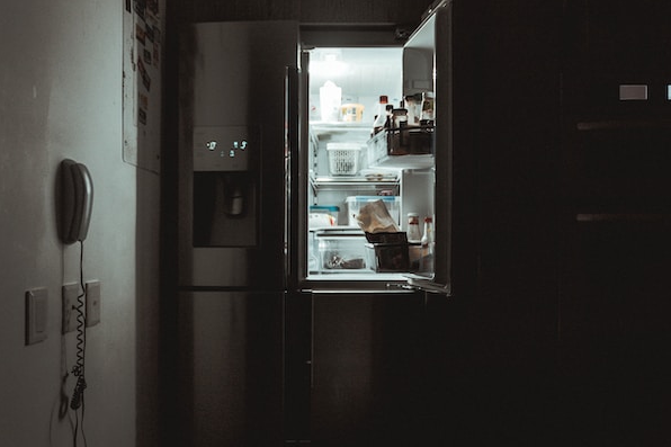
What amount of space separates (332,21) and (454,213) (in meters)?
1.04

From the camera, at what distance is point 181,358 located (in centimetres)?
220

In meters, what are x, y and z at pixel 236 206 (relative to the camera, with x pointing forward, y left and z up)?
(2.20, 0.37, 0.06)

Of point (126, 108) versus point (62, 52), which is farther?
point (126, 108)

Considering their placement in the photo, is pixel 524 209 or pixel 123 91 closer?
pixel 123 91

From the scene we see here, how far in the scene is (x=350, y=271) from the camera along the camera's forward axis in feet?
8.42

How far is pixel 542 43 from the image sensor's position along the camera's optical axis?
2.21 meters

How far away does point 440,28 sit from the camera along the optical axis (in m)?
1.76

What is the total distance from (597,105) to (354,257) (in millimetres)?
1173

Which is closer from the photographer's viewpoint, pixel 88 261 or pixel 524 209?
pixel 88 261

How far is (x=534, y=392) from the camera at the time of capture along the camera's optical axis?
86.0 inches

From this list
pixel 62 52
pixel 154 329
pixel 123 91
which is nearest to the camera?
pixel 62 52

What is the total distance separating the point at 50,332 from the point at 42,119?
1.60ft

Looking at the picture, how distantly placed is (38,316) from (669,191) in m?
2.01

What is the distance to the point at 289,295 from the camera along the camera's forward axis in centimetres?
219

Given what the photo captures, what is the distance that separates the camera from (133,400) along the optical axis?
195 cm

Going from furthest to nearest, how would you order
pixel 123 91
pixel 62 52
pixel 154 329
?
pixel 154 329
pixel 123 91
pixel 62 52

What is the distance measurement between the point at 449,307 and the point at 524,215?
0.45 m

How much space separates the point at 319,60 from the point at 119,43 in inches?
37.6

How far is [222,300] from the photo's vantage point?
219 cm

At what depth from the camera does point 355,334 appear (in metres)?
2.24

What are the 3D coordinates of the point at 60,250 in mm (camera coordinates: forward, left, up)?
(1397, 658, -65)

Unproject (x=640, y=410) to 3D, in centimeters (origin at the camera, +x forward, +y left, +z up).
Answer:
(207, -108, -66)
